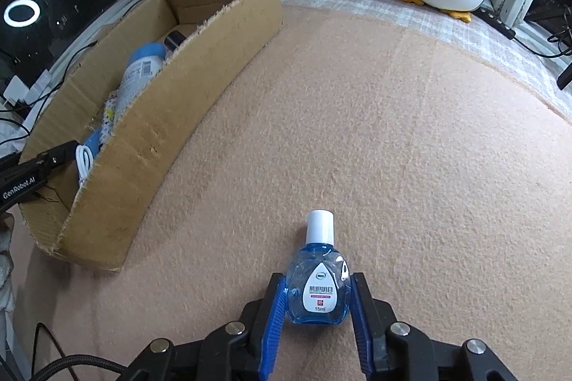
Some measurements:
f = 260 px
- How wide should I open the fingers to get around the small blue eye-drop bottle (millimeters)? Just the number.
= 27
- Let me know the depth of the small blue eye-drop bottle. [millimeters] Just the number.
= 109
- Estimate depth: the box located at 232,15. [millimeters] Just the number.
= 122
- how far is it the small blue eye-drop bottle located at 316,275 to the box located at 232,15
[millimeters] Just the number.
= 167
